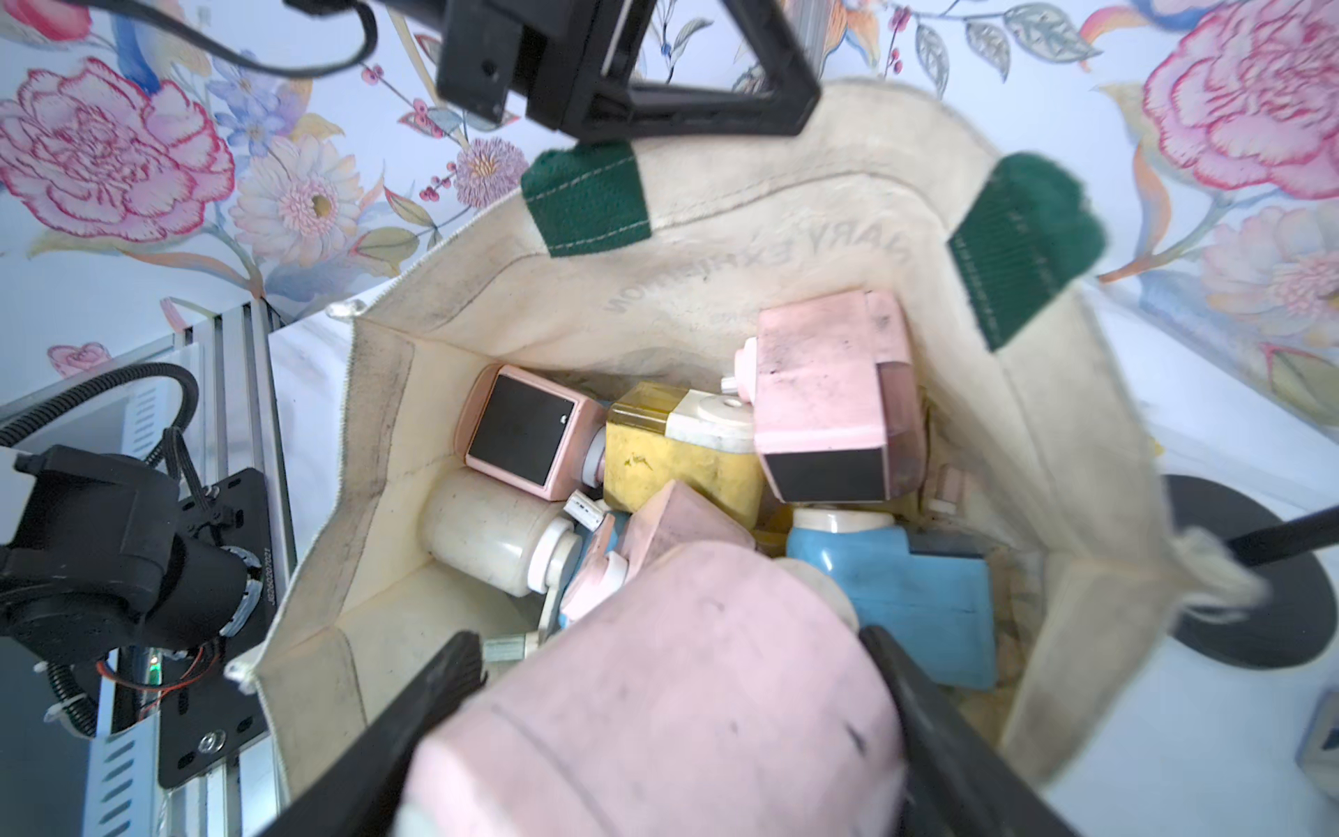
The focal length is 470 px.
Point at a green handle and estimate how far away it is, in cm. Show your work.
Pixel: (586, 197)
Edges: (529, 211), (642, 187)
Size in the image = sqrt((642 - 529)^2 + (211 - 187)^2) = 116 px
True size: about 3.9 cm
Depth = focal length * true size / size in the image = 470 * 3.9 / 116 = 15.8 cm
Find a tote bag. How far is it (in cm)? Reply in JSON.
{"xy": [448, 304], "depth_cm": 17.7}
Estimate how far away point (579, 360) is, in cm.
27.6
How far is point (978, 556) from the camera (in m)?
0.20
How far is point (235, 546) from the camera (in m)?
0.35
